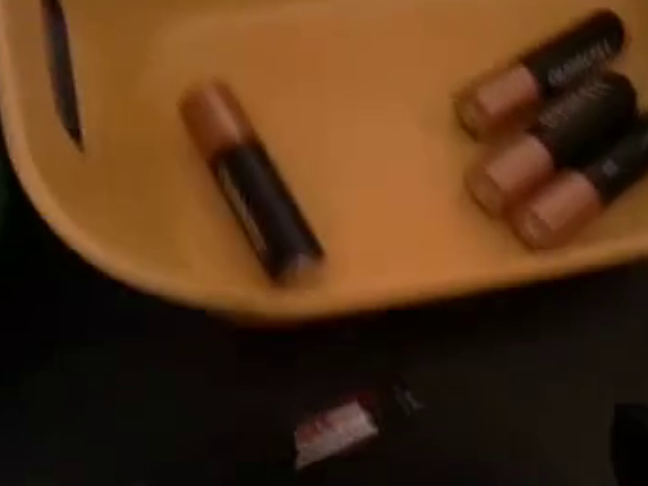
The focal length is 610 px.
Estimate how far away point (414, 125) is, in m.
0.156
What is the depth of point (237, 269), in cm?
13.8
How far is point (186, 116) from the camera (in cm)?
14.2
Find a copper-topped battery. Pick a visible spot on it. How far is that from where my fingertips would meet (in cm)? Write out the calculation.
Where the fingertips would meet: at (447, 430), depth: about 11.0 cm
Copper-topped battery: at (565, 59), depth: about 15.5 cm
Ahead = object depth - fingertip depth = 15.5 - 11.0 = 4.5 cm
Right of the fingertips: about 3.4 cm
Down from the fingertips: about -8.6 cm
Total distance = sqrt(ahead^2 + right^2 + down^2) = sqrt(4.5^2 + 3.4^2 + (-8.6)^2) = 10.3 cm
